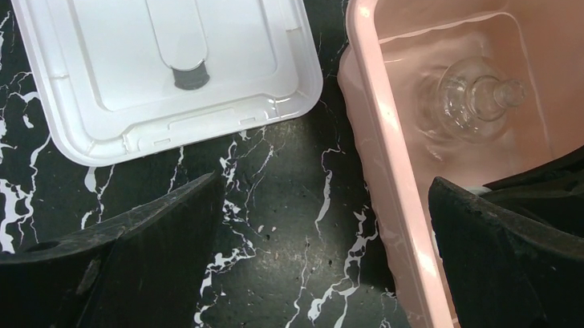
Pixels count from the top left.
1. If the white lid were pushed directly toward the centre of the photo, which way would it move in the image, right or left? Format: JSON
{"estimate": "right"}
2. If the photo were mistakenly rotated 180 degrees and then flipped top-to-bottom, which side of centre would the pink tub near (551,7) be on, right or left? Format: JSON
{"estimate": "left"}
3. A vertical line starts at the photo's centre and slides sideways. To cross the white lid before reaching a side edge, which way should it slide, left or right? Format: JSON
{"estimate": "left"}
